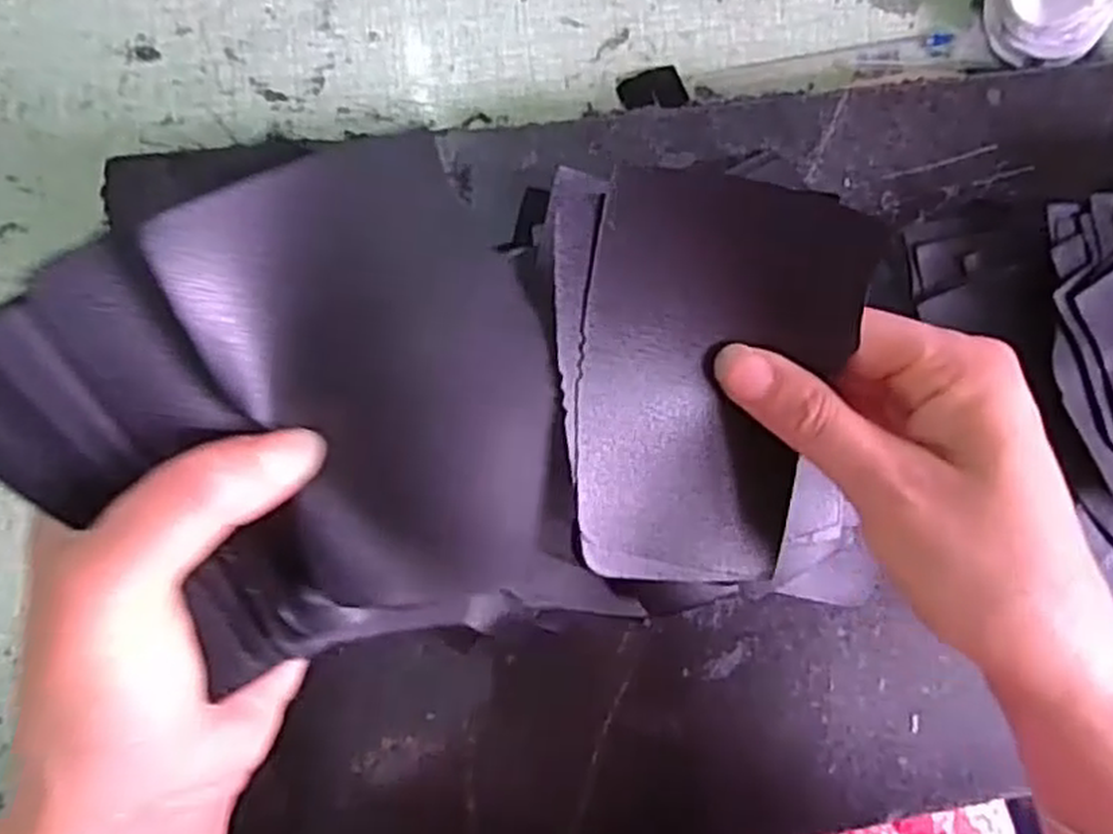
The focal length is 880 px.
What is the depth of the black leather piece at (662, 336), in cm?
23.5
